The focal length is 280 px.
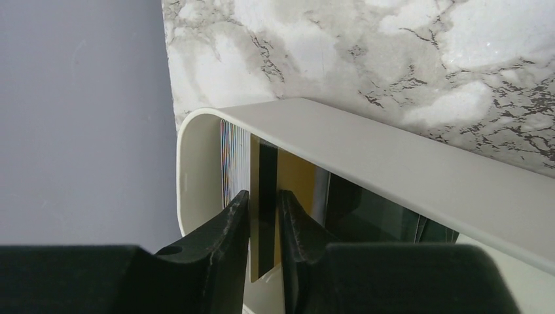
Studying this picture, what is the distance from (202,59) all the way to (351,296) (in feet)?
0.807

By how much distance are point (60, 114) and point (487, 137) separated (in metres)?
0.325

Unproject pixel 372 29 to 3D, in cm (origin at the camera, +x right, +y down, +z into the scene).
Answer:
(5.0, -7.1, 15.2)

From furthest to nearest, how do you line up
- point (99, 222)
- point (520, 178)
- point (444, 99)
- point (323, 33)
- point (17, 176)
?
1. point (99, 222)
2. point (17, 176)
3. point (323, 33)
4. point (444, 99)
5. point (520, 178)

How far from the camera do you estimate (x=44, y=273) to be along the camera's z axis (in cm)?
3.1

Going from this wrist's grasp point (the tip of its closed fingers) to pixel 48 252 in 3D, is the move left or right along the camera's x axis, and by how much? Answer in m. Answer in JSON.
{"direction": "left", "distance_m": 0.020}

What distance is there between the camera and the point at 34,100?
0.240 meters

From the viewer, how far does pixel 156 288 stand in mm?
37

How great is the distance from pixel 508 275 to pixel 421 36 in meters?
0.124

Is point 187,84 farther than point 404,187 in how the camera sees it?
Yes

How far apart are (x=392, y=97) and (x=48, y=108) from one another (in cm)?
28.3

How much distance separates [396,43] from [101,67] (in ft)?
0.882

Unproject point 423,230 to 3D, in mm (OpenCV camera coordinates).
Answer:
(77, 38, 151)

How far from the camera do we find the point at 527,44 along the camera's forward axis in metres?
0.116

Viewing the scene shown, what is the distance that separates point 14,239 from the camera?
0.818 feet

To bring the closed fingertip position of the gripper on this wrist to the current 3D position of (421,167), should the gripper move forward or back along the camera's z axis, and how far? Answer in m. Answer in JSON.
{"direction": "back", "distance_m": 0.043}

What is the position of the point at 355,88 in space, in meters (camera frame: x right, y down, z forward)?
(0.044, -0.042, 0.166)

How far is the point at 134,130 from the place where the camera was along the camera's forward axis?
1.019 ft

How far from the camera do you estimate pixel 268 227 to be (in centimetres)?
14.1

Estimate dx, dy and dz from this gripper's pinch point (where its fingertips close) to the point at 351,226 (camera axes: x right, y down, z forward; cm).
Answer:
(5.2, 2.2, 2.7)

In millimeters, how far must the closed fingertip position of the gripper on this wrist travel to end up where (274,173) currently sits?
20

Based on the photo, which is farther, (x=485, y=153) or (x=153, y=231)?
(x=153, y=231)

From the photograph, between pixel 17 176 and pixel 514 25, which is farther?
pixel 17 176

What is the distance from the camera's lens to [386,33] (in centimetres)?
14.8

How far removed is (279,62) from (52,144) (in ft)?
0.730

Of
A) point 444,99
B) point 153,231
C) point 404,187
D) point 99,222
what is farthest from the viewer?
point 153,231

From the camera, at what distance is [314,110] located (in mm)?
160
